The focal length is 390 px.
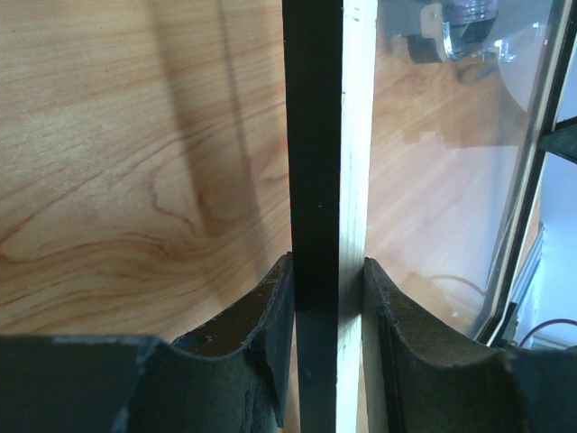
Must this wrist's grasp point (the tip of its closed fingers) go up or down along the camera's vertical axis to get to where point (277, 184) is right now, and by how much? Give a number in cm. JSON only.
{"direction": "up", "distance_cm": 3.2}

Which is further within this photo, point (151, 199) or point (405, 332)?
point (151, 199)

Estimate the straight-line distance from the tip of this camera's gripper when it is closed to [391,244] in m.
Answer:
0.107

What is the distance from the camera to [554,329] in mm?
745

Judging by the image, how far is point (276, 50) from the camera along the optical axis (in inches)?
5.86

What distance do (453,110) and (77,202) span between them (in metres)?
0.257

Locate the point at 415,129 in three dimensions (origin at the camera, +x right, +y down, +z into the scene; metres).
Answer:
(0.081, -0.055, 0.241)

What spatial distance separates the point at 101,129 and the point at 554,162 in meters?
0.710

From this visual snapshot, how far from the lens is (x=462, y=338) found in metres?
0.074

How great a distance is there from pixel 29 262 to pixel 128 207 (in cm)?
2.7

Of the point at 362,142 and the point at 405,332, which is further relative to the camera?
the point at 362,142

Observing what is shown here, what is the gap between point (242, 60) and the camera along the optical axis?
139mm

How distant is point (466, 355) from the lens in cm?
6.3

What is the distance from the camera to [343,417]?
0.153 m

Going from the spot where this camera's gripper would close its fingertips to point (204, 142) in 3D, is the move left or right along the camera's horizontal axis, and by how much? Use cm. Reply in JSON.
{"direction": "left", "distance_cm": 4.3}

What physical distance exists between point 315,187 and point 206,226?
0.048 metres

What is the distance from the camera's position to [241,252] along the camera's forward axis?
0.505ft

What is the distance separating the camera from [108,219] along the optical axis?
0.116m

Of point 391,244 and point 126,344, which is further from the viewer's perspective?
point 391,244

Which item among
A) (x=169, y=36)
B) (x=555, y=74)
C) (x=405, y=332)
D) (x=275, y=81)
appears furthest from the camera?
(x=555, y=74)

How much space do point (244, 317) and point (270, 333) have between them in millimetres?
10

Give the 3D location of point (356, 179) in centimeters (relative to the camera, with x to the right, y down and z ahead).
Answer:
(2.0, -1.1, 11.4)

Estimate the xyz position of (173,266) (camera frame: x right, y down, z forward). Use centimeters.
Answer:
(-3.7, 1.7, 13.4)

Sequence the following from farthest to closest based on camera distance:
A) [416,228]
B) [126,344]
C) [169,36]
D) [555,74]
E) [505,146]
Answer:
[505,146] > [555,74] > [416,228] > [169,36] > [126,344]

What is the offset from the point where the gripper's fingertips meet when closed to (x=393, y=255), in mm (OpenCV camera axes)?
(53, 7, 100)

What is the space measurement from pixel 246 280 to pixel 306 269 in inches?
1.58

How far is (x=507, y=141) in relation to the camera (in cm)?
37.0
